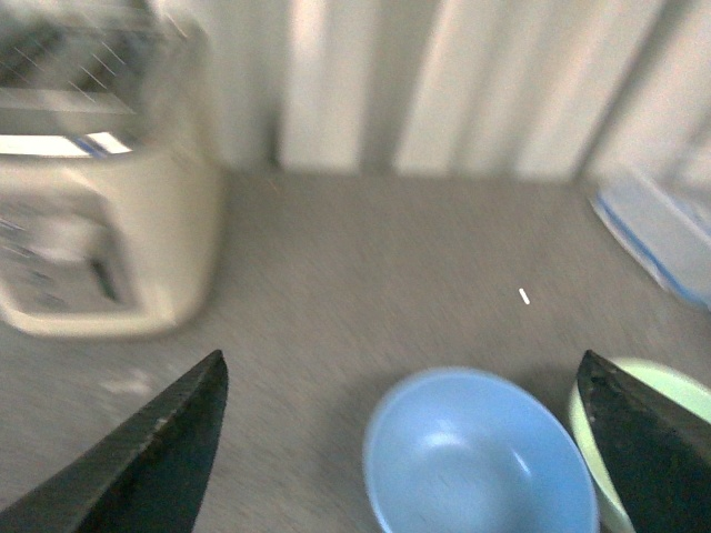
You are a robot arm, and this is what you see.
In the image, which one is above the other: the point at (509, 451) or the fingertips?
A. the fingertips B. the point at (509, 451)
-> A. the fingertips
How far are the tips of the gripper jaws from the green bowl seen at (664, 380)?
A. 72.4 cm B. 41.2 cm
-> B. 41.2 cm
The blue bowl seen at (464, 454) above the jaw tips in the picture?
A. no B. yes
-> A. no
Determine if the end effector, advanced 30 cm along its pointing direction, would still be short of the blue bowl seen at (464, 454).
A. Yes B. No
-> B. No
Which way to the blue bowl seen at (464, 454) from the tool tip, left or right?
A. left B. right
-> B. right
